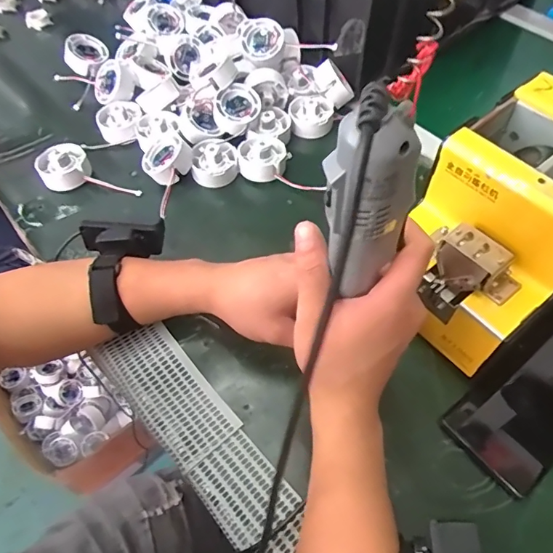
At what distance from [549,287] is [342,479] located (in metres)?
0.20

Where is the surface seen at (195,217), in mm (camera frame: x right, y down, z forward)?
(-93, -67, 526)

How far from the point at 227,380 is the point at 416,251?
0.20m

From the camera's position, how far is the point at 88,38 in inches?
25.75

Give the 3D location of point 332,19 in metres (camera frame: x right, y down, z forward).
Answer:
(0.065, -0.300, 0.544)

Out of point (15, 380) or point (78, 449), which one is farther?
point (15, 380)

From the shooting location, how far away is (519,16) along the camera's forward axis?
751 millimetres

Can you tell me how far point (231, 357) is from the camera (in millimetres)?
398

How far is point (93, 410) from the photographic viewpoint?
934mm

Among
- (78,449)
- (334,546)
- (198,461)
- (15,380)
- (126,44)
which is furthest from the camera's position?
(15,380)

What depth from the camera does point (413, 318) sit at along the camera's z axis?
0.934ft

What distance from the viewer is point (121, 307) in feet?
1.20

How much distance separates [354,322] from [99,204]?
36.6 centimetres

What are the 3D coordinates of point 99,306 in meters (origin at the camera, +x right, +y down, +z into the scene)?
(-0.142, 0.024, 0.364)

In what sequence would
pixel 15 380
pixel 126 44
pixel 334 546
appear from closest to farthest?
pixel 334 546
pixel 126 44
pixel 15 380

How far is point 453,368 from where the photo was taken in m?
0.38

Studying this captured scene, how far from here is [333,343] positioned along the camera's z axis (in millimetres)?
285

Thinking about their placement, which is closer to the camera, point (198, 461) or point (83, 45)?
point (198, 461)

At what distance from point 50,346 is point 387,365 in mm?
277

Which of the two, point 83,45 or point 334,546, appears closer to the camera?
point 334,546

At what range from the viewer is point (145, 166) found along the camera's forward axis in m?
0.51

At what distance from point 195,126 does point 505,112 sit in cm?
32.5

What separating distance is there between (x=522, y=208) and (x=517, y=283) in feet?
0.19
